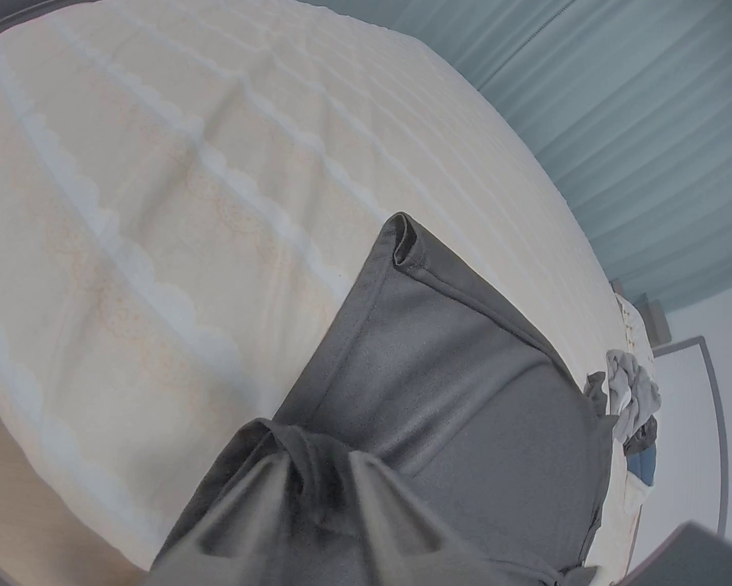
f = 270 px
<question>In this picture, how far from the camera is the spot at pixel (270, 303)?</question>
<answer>12.6cm.</answer>
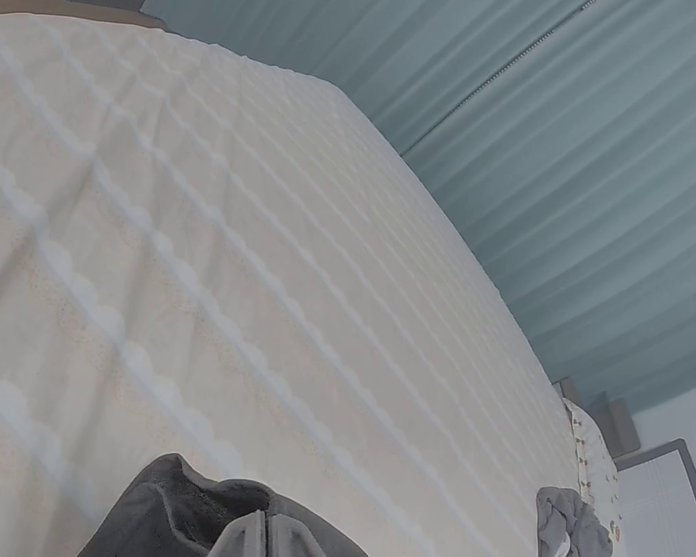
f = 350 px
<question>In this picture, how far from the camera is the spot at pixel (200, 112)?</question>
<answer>41.2cm.</answer>
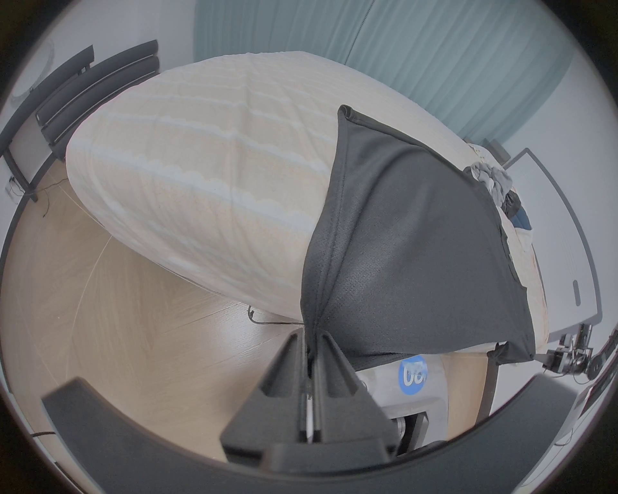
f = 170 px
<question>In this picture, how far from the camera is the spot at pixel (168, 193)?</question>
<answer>13.0cm.</answer>
